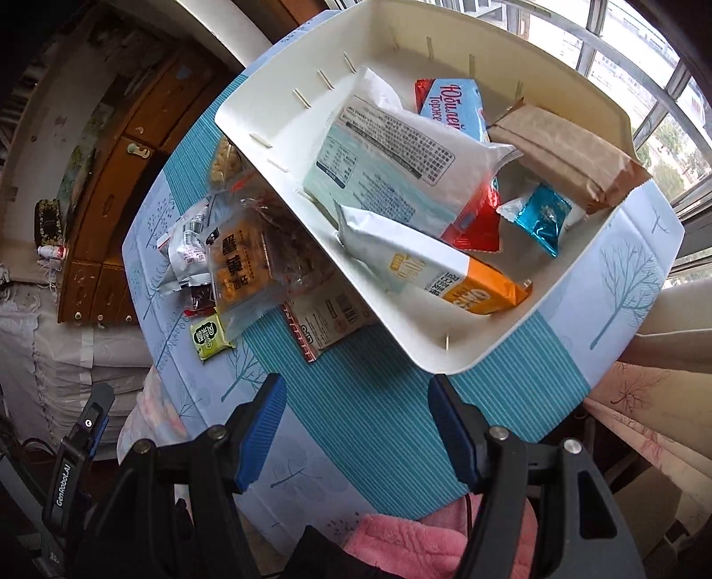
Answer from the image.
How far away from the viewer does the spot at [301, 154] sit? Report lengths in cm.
about 26.0 centimeters
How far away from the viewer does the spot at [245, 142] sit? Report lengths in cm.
about 20.7 centimeters
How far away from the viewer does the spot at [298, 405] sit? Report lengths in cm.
about 25.2 centimeters
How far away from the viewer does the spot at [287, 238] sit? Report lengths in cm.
about 21.9 centimeters
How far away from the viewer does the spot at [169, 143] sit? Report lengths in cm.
about 61.8 centimeters
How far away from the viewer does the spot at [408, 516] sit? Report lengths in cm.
about 20.8 centimeters
